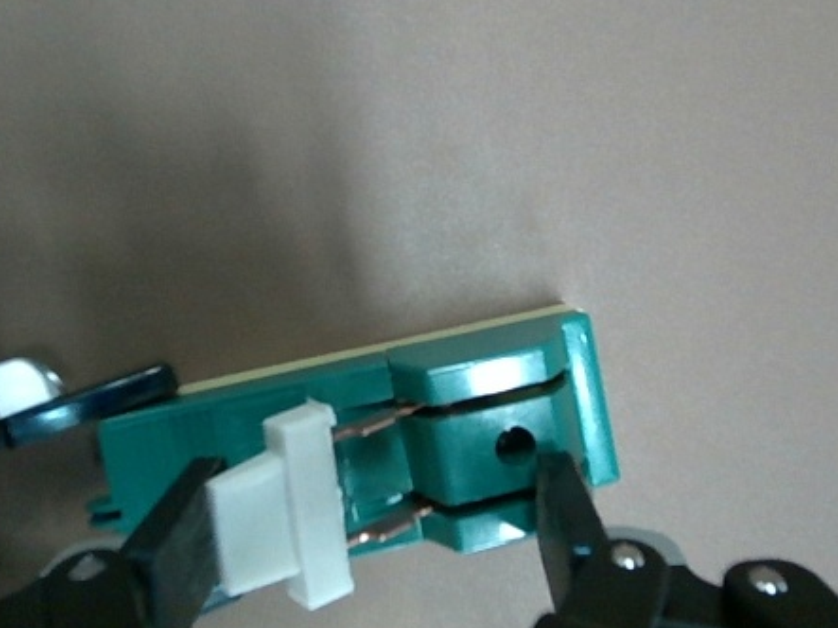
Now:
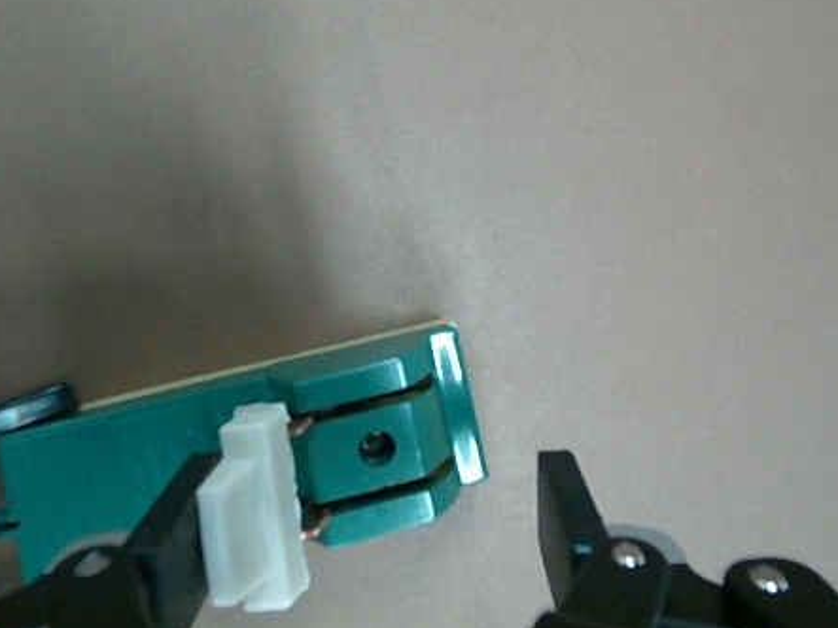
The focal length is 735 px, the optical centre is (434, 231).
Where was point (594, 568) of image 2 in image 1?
on the gripper
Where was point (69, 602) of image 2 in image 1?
on the gripper
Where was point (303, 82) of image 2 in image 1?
[418, 42]
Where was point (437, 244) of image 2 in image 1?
[559, 223]
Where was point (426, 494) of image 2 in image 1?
hidden
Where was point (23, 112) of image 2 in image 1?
[120, 71]
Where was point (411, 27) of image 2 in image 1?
out of view
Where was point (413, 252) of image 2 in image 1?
[532, 231]
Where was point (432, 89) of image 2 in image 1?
[556, 53]
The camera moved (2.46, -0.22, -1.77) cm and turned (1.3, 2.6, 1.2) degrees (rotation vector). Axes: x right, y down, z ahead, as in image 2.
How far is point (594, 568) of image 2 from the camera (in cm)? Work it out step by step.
Same point in image 1: it moves with the camera, so can't triangulate
Depth by eye ~ 11.0 cm
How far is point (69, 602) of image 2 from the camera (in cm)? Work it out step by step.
Same point in image 1: it moves with the camera, so can't triangulate
Depth by eye ~ 10.6 cm
